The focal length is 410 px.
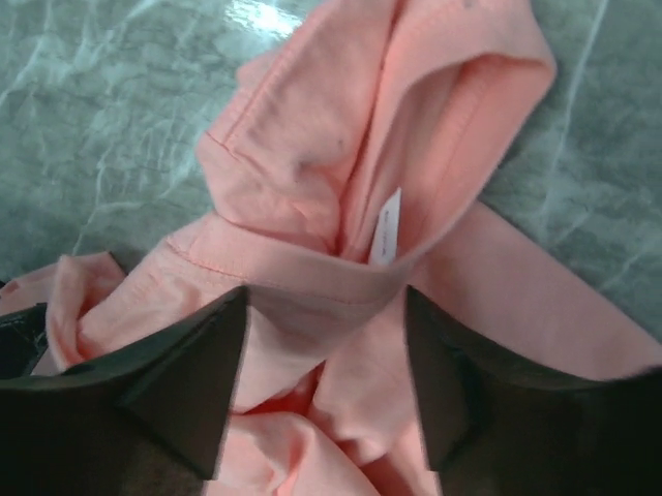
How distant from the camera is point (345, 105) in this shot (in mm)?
123

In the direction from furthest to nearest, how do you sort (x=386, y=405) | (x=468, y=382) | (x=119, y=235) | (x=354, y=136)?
(x=119, y=235), (x=386, y=405), (x=354, y=136), (x=468, y=382)

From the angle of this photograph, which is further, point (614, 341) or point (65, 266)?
point (65, 266)

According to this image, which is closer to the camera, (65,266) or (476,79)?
(476,79)

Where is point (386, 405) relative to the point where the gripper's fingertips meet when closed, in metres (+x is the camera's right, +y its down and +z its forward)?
(0.025, 0.049, 0.022)

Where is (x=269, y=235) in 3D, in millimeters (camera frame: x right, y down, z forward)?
(-23, -4, 134)

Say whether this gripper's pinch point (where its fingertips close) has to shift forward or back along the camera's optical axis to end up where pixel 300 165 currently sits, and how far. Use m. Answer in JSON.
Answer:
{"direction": "back", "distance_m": 0.024}

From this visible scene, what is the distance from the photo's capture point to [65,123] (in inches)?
7.70

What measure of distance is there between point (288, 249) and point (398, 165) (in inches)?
1.78

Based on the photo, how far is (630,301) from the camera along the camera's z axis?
0.486 ft

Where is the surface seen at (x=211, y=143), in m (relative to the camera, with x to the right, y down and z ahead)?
(-0.040, -0.032, 0.126)

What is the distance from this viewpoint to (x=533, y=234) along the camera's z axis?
5.92 inches

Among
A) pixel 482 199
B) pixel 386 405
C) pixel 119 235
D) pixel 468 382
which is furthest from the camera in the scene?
pixel 119 235

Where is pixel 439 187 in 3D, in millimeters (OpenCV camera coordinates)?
(34, -20, 139)

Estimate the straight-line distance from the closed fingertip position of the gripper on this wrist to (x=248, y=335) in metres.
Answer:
0.031

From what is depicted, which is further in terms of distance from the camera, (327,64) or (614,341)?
(614,341)

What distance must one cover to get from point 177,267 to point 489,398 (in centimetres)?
12.2

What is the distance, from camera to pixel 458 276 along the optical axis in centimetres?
15.5

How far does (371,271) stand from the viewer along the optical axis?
0.414 ft

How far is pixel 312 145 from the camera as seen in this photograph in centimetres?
12.4

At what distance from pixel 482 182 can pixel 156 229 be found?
155 mm

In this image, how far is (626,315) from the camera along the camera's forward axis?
0.493ft

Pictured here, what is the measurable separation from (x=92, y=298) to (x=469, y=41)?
189 millimetres

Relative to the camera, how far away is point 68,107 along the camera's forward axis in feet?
0.630

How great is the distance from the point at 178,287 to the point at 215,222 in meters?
0.036

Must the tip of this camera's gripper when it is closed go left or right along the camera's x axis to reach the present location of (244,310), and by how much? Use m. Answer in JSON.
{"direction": "left", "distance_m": 0.027}
